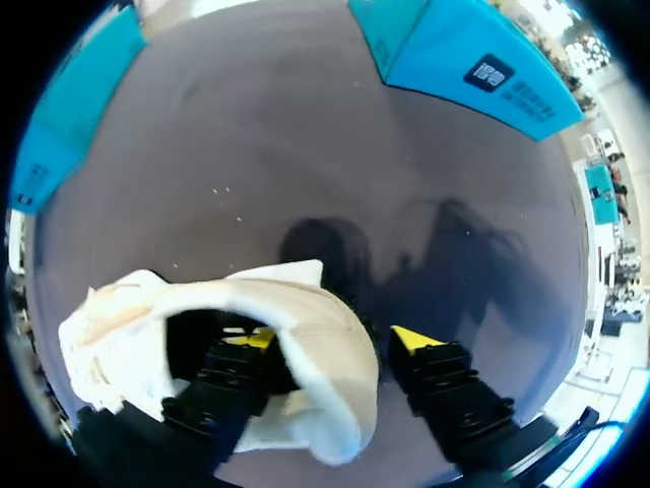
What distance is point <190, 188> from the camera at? Approximately 143 millimetres.
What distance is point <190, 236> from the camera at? Approximately 142 millimetres.
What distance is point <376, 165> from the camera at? Approximately 171 millimetres.
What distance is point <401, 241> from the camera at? Approximately 171 millimetres.
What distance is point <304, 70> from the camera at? Approximately 165 millimetres.
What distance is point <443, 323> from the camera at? Approximately 175 millimetres.
